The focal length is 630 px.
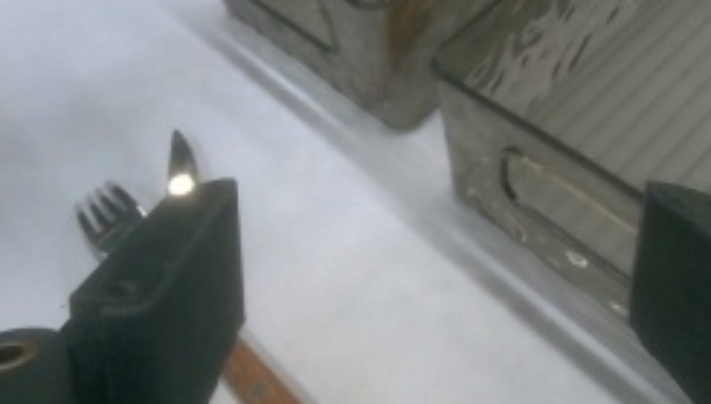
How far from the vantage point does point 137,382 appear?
0.068 m

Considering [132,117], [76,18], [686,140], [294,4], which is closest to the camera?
[686,140]

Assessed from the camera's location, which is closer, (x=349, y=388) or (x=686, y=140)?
(x=349, y=388)

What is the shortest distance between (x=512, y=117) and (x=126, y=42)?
257mm

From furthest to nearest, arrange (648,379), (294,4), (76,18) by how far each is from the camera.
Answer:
1. (76,18)
2. (294,4)
3. (648,379)

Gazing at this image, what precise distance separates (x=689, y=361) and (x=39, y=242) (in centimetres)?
28.3

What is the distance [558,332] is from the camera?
22.7 centimetres

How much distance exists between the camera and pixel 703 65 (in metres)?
0.273

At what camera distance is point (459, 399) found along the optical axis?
0.222 meters

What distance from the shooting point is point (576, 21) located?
0.857 ft

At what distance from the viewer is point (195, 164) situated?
302 millimetres

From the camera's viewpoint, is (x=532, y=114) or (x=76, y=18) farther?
(x=76, y=18)

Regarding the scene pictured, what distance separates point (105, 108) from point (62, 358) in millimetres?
295

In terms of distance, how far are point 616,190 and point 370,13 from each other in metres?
0.109

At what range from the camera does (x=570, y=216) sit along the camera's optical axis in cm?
21.6

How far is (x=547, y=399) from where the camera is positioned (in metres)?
0.216

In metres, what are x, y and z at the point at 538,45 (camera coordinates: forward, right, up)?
(0.251, 0.074, 0.064)

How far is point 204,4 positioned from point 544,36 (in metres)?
0.207

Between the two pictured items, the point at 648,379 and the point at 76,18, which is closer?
the point at 648,379

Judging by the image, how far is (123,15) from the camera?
0.374 metres

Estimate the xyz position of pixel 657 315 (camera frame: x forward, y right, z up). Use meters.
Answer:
(0.093, 0.045, -0.017)

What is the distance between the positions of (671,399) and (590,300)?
0.042 meters

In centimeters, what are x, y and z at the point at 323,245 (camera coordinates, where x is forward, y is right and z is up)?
(26.6, -1.3, -1.8)
